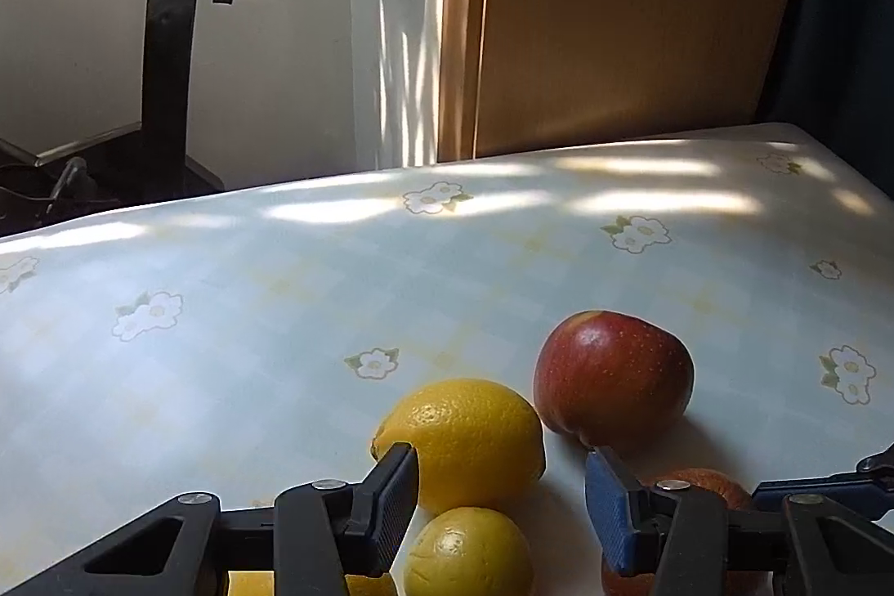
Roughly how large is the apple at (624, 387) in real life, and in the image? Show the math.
Real span ≈ 6.7 cm
Edges: (541, 349), (681, 413)
Apparent span = sqrt((681 - 541)^2 + (413 - 349)^2) = 154 px
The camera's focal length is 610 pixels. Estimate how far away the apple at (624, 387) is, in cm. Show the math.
Depth = focal length * real span / apparent span = 610 * 6.7 / 154 = 26.5 cm
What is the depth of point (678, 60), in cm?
50.0
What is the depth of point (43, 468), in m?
0.231
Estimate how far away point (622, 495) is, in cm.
11.4
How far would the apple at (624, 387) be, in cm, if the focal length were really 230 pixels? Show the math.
Depth = focal length * real span / apparent span = 230 * 6.7 / 154 = 10.0 cm
